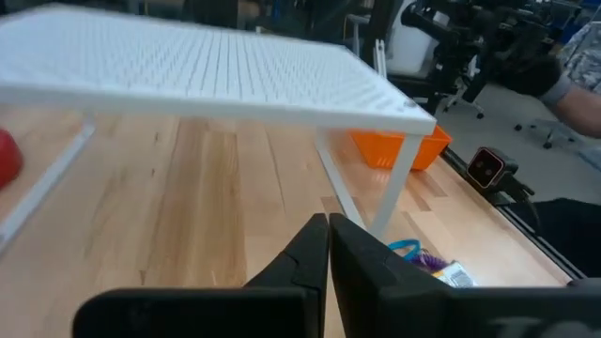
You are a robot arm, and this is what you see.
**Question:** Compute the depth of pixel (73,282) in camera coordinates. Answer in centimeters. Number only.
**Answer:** 21

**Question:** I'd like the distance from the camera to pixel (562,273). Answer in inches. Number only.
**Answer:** 12

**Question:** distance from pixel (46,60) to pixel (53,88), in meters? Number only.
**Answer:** 0.04

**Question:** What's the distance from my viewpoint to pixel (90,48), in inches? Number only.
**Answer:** 8

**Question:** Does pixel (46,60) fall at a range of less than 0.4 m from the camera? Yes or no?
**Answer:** yes

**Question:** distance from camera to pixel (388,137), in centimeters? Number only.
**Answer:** 39

